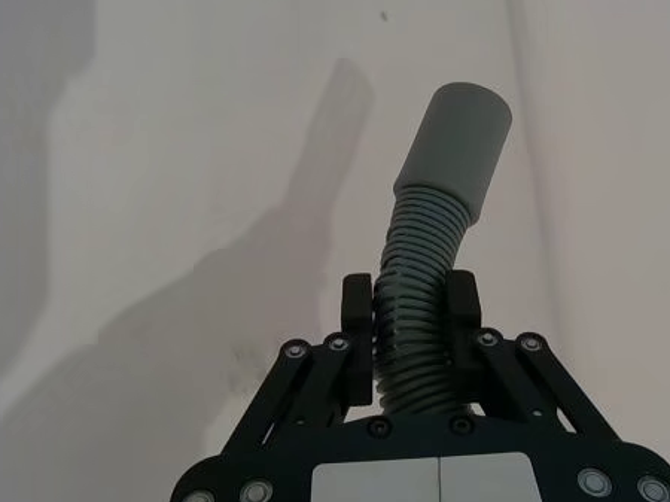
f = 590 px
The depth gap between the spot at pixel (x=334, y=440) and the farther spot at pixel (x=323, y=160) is 117mm.
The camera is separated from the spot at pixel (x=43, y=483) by 173mm.
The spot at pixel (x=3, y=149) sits 163mm from the camera.
